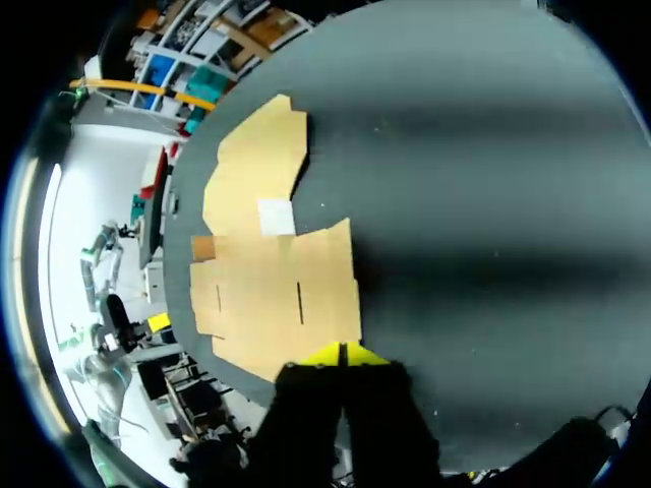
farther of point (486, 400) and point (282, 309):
point (282, 309)
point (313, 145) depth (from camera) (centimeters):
20.4
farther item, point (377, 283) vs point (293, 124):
point (293, 124)
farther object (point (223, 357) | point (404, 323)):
point (223, 357)
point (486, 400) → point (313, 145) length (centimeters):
29.4
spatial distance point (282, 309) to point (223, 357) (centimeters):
20.2
